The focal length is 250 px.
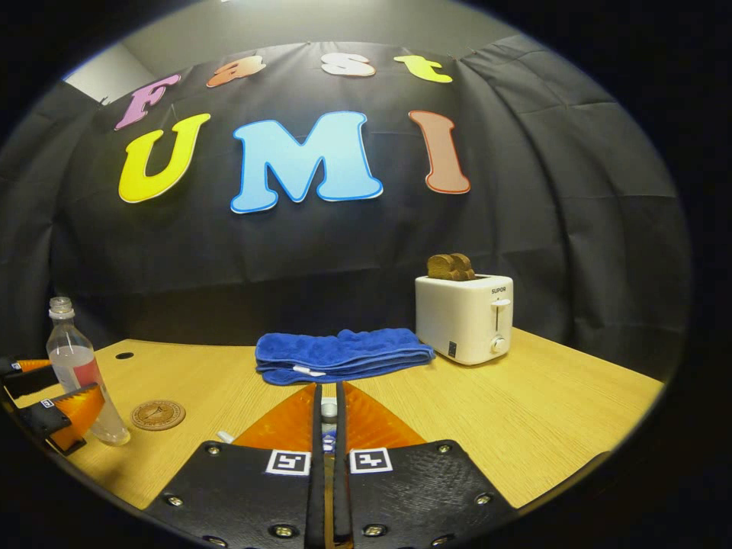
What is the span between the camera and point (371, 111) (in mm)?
595

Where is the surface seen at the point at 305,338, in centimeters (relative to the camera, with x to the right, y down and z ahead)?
(-13.6, 16.6, 52.7)

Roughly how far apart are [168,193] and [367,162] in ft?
1.864

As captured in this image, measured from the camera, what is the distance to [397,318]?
62.0 cm

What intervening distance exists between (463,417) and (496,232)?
2.010 ft

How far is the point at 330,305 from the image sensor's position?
586 millimetres

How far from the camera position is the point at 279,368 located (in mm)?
404

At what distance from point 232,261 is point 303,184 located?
0.931ft

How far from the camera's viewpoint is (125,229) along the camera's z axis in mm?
446

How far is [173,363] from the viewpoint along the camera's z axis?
0.394 metres

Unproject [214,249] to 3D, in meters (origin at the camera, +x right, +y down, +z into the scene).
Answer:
(-0.376, -0.075, 0.524)

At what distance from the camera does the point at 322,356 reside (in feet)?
1.467

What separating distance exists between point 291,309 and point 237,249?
217mm

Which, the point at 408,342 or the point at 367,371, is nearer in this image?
the point at 367,371

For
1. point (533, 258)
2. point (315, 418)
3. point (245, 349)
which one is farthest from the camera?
point (533, 258)

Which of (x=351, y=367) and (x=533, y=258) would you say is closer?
(x=351, y=367)

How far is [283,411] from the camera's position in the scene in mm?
101

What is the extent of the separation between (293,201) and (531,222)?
66.8 cm

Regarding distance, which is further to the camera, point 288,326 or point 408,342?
point 288,326

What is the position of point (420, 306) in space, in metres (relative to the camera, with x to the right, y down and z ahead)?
(0.130, 0.083, 0.561)

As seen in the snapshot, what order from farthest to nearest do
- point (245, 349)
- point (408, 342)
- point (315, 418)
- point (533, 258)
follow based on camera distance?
point (533, 258)
point (245, 349)
point (408, 342)
point (315, 418)

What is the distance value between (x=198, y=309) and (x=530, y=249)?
3.099 feet

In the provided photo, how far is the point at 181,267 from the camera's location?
1.660 ft
